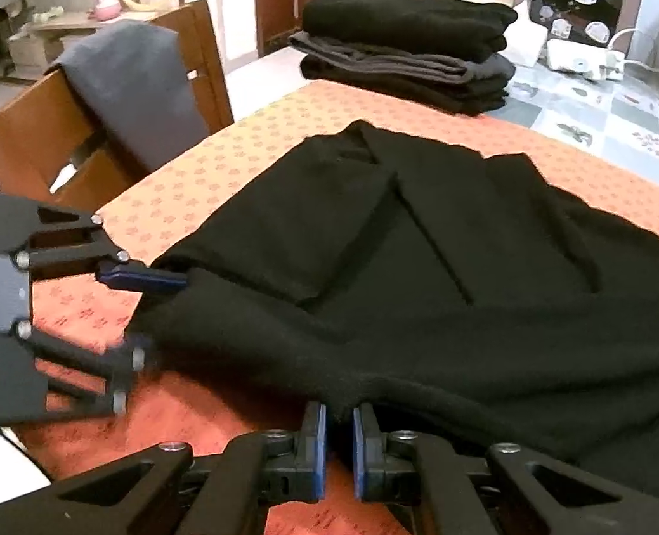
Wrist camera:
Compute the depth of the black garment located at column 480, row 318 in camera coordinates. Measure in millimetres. 313
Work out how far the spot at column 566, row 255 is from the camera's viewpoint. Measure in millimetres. 363
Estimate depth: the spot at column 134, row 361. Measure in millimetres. 231
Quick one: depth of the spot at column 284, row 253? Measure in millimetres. 357
